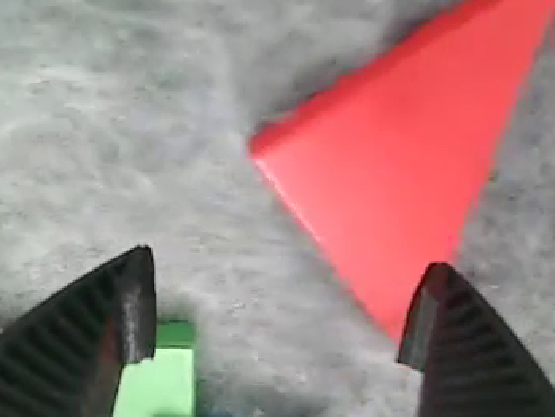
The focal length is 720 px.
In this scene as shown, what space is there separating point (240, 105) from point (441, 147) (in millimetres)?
42

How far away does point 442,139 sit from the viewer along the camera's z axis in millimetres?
151

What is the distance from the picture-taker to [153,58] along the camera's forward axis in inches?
5.61

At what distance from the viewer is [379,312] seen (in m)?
0.18

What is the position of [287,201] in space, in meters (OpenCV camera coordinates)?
(0.002, -0.002, 0.156)

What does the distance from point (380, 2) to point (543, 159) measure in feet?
0.17

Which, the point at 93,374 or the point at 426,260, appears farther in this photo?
the point at 426,260

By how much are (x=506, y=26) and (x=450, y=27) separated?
10 millimetres

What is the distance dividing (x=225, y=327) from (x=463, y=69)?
0.282ft

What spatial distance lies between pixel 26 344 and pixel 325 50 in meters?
0.08

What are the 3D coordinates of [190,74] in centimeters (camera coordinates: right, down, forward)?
(-1.8, -2.8, 14.5)

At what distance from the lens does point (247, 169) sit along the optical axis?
0.520 feet

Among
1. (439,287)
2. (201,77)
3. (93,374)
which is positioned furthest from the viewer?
(201,77)

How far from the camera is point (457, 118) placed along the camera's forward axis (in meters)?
0.15

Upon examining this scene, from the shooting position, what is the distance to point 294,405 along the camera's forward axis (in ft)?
0.66

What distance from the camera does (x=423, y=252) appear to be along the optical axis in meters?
0.17

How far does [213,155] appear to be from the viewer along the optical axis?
15.6 cm

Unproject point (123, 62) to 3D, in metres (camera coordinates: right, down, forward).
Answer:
(-0.031, -0.030, 0.143)

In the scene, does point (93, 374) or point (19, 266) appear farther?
point (19, 266)

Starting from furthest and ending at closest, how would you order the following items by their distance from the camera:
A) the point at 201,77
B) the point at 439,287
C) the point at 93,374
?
the point at 201,77
the point at 439,287
the point at 93,374

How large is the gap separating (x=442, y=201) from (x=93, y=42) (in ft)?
0.27

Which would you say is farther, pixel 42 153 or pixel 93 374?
pixel 42 153

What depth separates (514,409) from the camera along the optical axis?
0.10 metres
